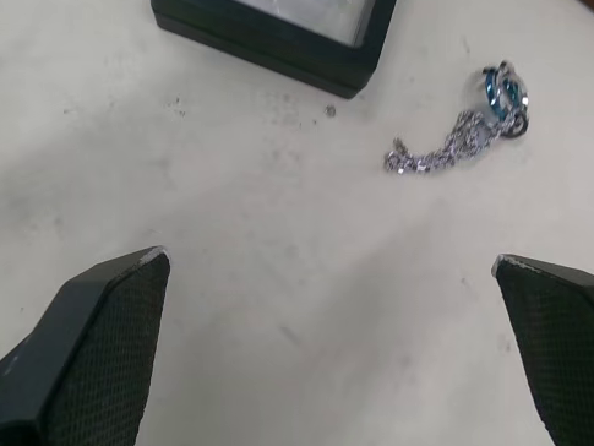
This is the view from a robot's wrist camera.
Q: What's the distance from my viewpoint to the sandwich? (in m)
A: Not in view
Q: Give a pixel on the trinket, and its distance along the optical axis in m.
A: (464, 137), 0.158 m
Q: Judging from the image, how far is the spot at pixel (337, 335) from the spot at pixel (225, 41)? (in m)
A: 0.093
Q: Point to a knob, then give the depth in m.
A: No knob in this image
